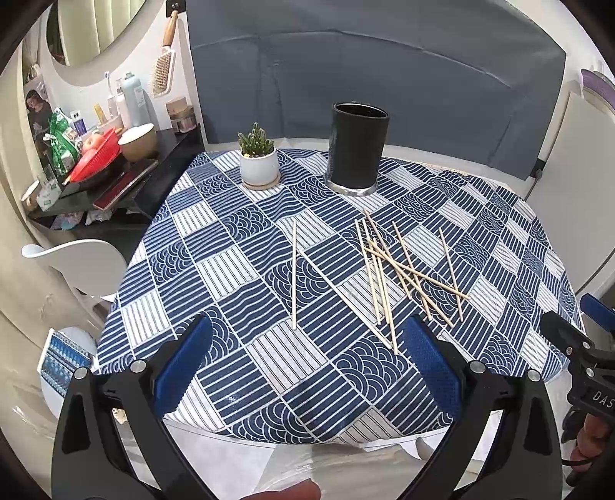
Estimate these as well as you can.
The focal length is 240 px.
Input: The black holder at column 359, row 148: less than 68 centimetres from camera? (yes/no)
Output: yes
Input: Is the surface at column 400, row 420 more in the foreground than the scattered sticks at column 399, row 269? (yes/no)
Output: yes
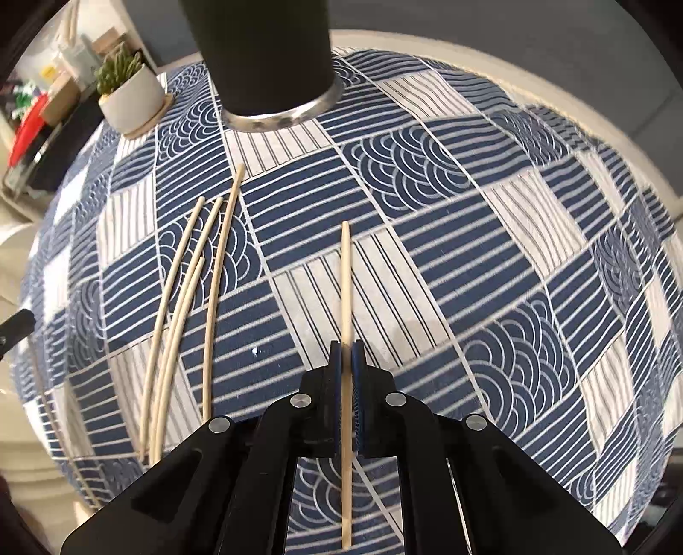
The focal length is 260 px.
Input: The woven cloth at column 426, row 299: less than 30 centimetres from camera? (yes/no)
Output: yes
Input: Is the surface at column 453, row 342 more in the foreground than the surface at column 201, row 102? (yes/no)
Output: yes
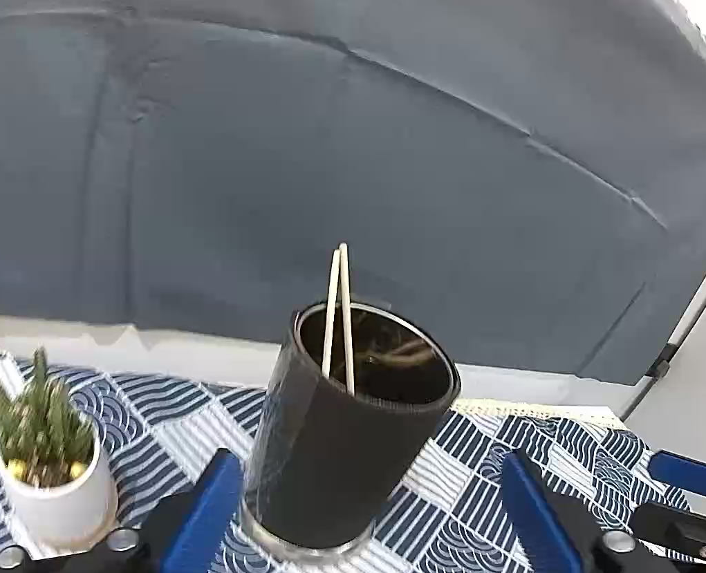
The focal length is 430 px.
Input: The black holder at column 341, row 442: less than 8.7 centimetres from camera? (yes/no)
Output: no
Input: Is the small potted plant at column 52, row 489 more in the foreground than the surface at column 438, row 246? (yes/no)
Output: yes
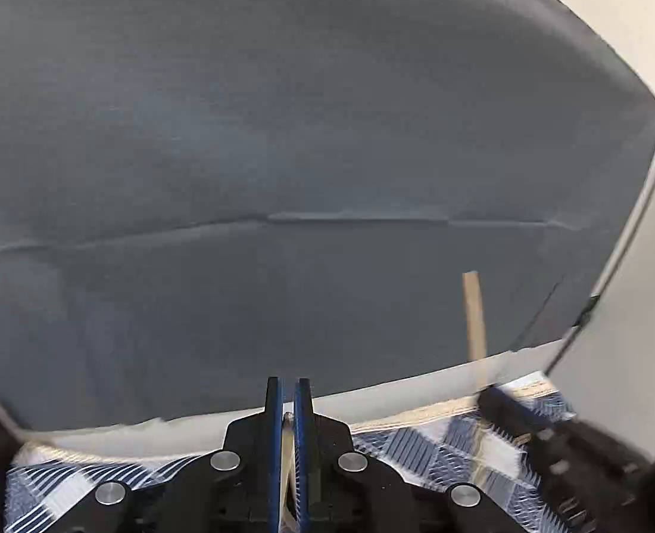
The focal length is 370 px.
Input: The grey backdrop at column 256, row 149: less than 20 centimetres from camera? (yes/no)
Output: no
Input: Is the surface at column 419, row 344 more in the foreground than the surface at column 77, row 251? (yes/no)
Output: no
